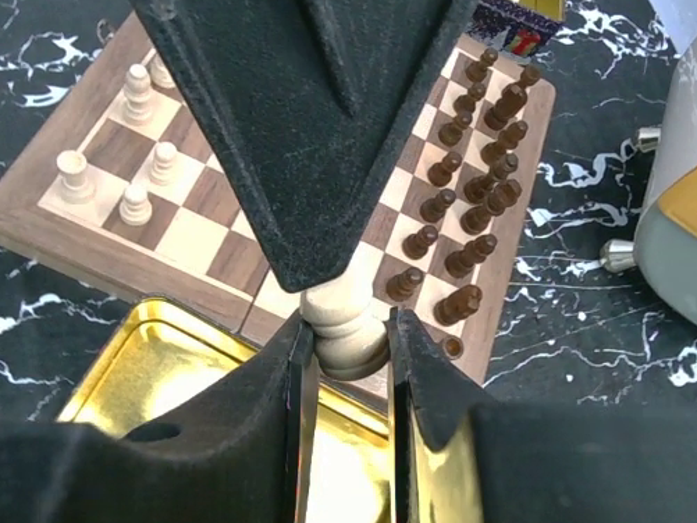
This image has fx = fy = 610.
Q: Distance of the brown pawn at x=463, y=258 from the gripper fingertips in mm? Just the number.
A: 227
Q: Could you tell me how far to the left or right the light tan pawn at x=78, y=188 is from the fingers in mm?
A: left: 148
Q: How much further along its pointing direction must the tool tip go to reach the level of the gold tin at x=169, y=353 in mm? Just the number.
A: 84
Q: Looking at this frame, should the TCP go left to align with the board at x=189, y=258?
A: yes
Q: The gold tin at x=169, y=353, relative to the gripper: left side or right side?
A: left
Q: distance from camera to the light tan pawn at x=78, y=188 in mm? Just the number.
A: 309
